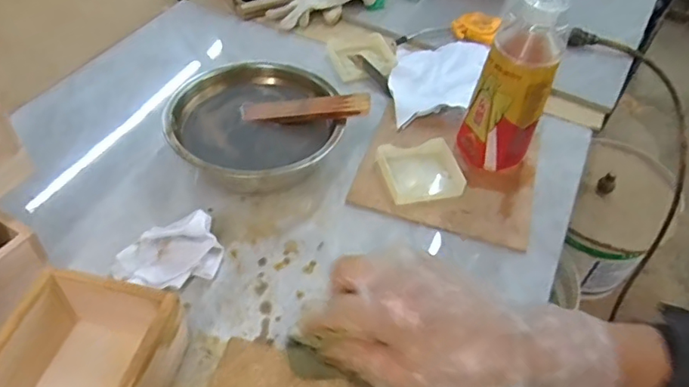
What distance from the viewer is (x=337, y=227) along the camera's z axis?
20.75 inches

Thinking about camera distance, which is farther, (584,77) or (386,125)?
(584,77)

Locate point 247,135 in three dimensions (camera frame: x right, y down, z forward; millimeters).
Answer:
(-98, -58, 550)

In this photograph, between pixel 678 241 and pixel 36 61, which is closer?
pixel 36 61

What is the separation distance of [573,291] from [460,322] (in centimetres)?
86.6

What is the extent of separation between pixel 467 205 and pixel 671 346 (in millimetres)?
275

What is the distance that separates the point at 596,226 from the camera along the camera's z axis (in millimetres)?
1247

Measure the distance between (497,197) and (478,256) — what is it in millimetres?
82

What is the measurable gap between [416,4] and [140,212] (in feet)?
1.747

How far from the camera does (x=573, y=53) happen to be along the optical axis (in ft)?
2.526

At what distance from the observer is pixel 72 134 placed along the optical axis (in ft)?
1.938

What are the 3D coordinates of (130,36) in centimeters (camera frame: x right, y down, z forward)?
(-29.2, -21.3, 74.1)

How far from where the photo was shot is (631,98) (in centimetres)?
205.3

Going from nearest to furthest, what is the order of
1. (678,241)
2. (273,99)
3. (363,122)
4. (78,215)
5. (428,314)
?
(428,314) → (78,215) → (273,99) → (363,122) → (678,241)

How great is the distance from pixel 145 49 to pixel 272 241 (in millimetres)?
371

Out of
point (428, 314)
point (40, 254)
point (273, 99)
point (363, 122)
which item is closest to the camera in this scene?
point (428, 314)

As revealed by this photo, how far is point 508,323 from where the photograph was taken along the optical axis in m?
0.294

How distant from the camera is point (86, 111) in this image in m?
0.626

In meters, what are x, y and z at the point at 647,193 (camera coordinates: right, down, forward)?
(0.687, 0.001, 1.234)

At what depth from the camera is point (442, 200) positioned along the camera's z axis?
0.556 meters

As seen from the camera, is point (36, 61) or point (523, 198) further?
point (36, 61)

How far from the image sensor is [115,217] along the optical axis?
52.3 centimetres

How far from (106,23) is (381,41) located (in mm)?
390
